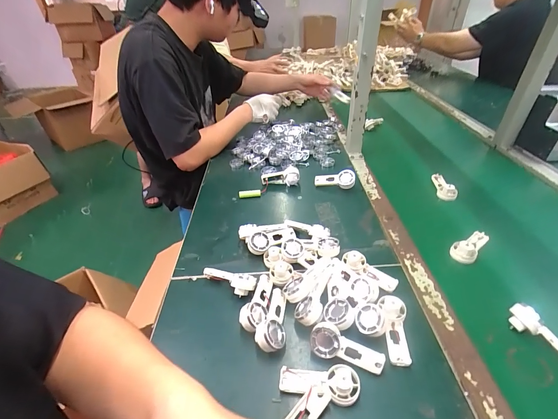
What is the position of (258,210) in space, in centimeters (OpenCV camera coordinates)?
(-4.6, 0.1, 63.8)

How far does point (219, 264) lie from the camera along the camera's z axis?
1.662ft

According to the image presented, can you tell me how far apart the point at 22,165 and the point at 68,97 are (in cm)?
66.3

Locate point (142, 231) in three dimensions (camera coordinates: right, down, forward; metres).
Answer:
(-0.826, 0.131, 1.721)

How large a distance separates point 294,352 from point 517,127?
2.841ft

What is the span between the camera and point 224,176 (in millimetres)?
745

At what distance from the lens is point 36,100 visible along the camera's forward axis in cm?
195.4

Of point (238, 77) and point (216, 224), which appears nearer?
point (216, 224)

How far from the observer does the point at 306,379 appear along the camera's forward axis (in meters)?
0.345

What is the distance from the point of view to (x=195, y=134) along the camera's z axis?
2.452 ft

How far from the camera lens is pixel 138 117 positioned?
785 millimetres

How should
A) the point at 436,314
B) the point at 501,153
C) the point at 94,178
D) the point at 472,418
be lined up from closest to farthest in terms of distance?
1. the point at 472,418
2. the point at 436,314
3. the point at 501,153
4. the point at 94,178

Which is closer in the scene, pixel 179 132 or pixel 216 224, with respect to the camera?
pixel 216 224

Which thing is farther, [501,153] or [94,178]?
[94,178]

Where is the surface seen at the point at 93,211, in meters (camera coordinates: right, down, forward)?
(-1.142, 0.012, 1.742)

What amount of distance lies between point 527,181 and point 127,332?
958 millimetres

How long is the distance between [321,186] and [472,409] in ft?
1.538

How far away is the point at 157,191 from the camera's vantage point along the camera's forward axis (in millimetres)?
1012

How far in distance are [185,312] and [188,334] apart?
0.035 metres

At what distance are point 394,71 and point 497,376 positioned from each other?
1371mm

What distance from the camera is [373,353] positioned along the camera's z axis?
0.356m

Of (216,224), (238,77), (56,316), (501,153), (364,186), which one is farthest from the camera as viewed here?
(238,77)

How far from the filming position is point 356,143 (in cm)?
78.7
